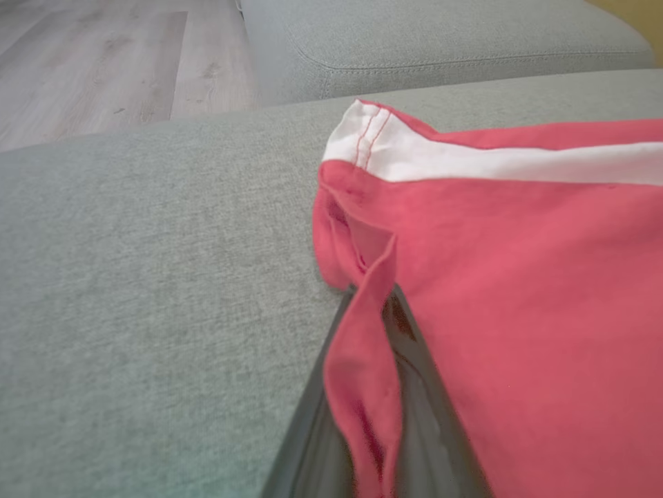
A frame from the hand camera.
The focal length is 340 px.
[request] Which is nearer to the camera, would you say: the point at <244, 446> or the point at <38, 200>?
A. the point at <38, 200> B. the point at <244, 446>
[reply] B
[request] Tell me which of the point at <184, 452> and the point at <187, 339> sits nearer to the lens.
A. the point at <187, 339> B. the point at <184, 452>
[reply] B
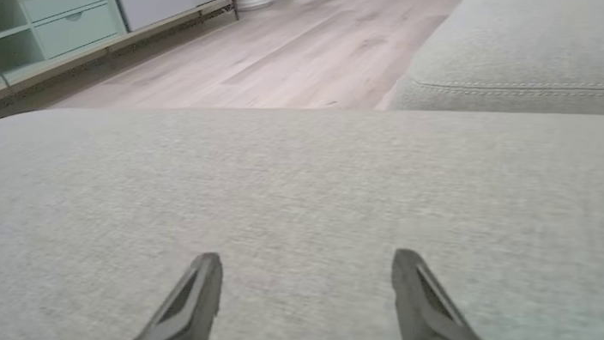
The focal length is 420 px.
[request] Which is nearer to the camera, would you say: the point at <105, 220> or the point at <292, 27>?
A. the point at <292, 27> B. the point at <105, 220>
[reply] B
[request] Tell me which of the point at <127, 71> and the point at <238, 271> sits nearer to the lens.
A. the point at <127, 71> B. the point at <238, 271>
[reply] B
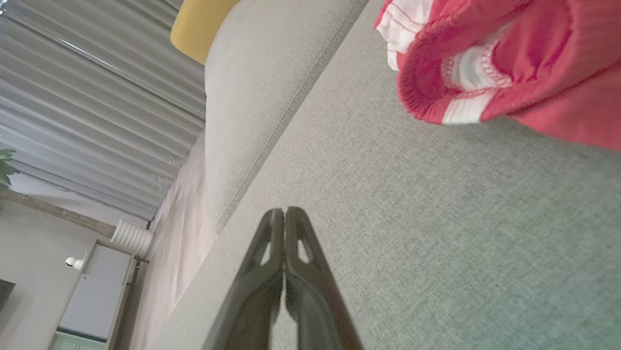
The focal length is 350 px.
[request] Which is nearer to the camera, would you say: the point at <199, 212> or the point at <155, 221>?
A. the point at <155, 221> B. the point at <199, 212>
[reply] B
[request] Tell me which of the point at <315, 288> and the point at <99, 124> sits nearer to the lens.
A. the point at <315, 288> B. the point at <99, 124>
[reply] A
